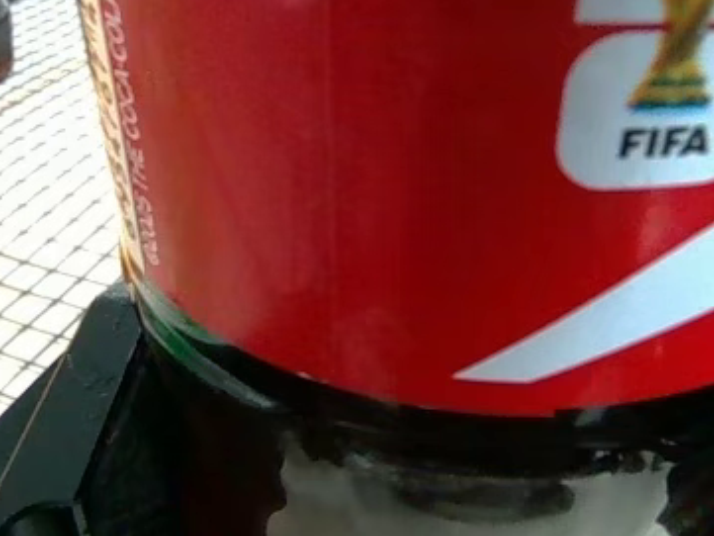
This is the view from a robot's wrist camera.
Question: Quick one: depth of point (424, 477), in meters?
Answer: 0.057

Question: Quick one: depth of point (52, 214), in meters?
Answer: 0.296

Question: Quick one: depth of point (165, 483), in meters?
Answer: 0.072

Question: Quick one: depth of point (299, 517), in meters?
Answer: 0.062

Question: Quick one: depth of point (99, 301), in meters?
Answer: 0.075

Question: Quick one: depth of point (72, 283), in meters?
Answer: 0.265

